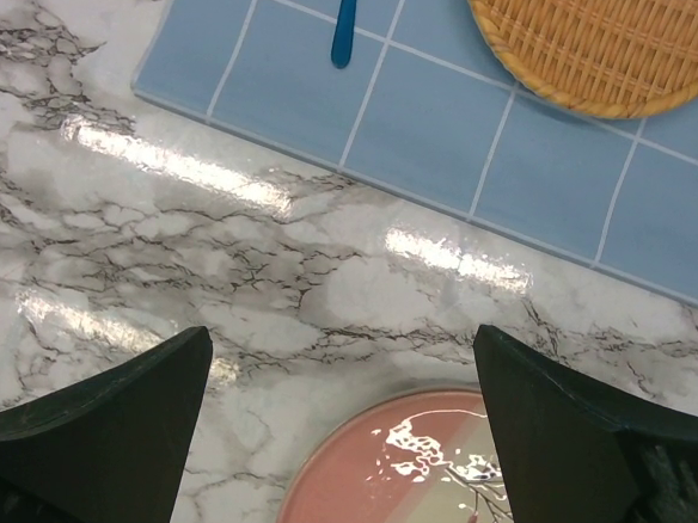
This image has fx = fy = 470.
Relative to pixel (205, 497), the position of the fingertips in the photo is higher.
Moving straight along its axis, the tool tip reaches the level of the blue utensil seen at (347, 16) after 8 in.
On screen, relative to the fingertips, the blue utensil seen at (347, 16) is higher.
